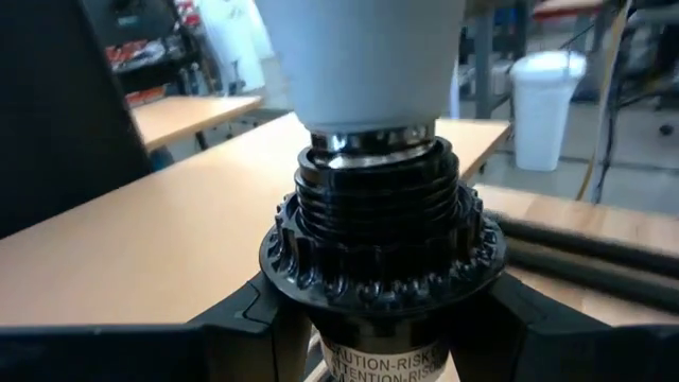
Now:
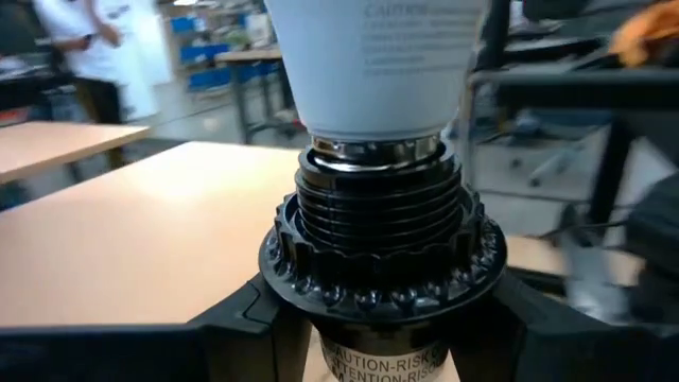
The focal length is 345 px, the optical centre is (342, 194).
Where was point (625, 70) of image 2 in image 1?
out of view
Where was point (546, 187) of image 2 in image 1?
out of view
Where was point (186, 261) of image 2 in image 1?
hidden
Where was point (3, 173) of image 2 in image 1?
[149, 142]
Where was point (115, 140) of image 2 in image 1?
[229, 112]
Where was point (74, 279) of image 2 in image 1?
[202, 235]
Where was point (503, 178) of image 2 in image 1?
[646, 150]
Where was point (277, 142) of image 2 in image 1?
hidden
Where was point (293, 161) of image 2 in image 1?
hidden
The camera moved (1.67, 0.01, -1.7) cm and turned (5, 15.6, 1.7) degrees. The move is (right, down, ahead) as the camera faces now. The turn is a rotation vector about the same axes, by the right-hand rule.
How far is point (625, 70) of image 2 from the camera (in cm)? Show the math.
In image 1: out of view, so can't triangulate
Depth ≈ 55.8 cm
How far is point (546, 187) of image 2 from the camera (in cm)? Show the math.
In image 1: out of view, so can't triangulate
Depth ≈ 235.5 cm
